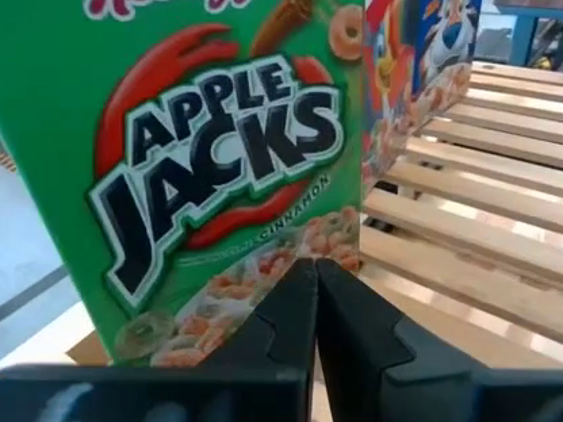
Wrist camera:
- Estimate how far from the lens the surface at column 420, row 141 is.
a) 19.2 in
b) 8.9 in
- b
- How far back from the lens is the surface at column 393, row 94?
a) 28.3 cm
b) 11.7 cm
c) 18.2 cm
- c
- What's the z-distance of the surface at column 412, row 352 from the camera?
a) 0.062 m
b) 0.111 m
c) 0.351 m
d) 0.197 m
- a
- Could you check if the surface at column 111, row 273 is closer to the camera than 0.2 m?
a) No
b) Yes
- b
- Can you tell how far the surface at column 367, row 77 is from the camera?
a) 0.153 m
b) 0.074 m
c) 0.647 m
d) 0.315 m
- a
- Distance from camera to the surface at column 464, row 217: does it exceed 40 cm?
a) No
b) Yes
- a
